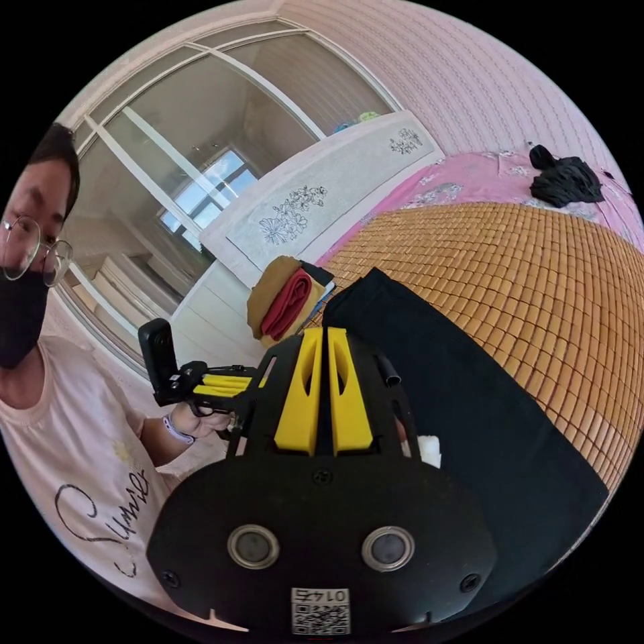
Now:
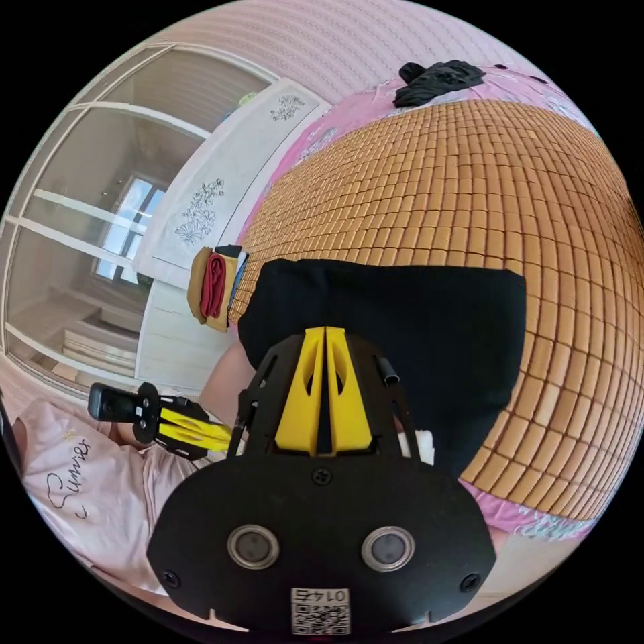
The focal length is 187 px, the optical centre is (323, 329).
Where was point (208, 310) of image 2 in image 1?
[269, 329]
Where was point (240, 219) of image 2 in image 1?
[330, 238]
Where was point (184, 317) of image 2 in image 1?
[231, 311]
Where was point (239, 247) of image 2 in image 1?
[330, 275]
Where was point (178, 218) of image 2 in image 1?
[268, 209]
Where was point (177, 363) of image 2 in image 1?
[204, 351]
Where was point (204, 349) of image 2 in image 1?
[238, 350]
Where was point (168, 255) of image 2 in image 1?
[242, 243]
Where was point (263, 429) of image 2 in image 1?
on the gripper
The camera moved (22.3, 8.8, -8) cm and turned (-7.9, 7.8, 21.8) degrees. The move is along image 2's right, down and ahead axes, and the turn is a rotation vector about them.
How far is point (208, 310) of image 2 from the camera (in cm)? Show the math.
Match in image 1: (269, 329)
Lens distortion: too large to triangulate
Depth ≈ 77.8 cm
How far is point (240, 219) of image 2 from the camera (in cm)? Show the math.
Match in image 1: (330, 238)
Lens distortion: too large to triangulate
Depth ≈ 106.7 cm
